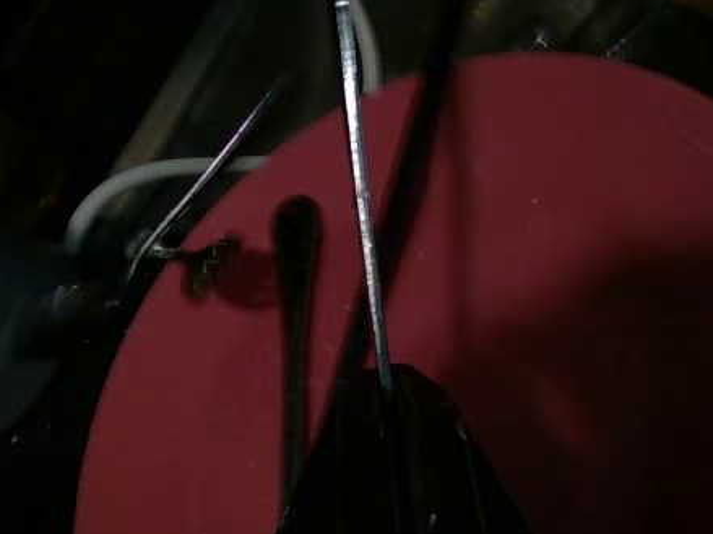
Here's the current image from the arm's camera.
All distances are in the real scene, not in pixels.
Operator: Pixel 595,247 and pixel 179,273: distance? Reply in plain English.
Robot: The vector from pixel 595,247 to pixel 179,273 has a length of 144mm.
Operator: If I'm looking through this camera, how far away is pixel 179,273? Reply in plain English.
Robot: The estimated depth of pixel 179,273 from the camera is 236mm.
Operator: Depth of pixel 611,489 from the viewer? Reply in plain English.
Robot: The distance from the camera to pixel 611,489 is 138mm.
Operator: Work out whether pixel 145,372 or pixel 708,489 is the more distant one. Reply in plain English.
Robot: Between pixel 145,372 and pixel 708,489, the more distant from the lens is pixel 145,372.
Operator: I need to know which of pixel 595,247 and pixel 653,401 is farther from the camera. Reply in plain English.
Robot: Comparing how far pixel 595,247 and pixel 653,401 are from the camera, the farther is pixel 595,247.
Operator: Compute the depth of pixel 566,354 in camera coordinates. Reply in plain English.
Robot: In this image, the depth of pixel 566,354 is roughly 160mm.
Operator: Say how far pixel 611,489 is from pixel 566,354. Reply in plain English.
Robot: The distance separating pixel 611,489 and pixel 566,354 is roughly 34mm.
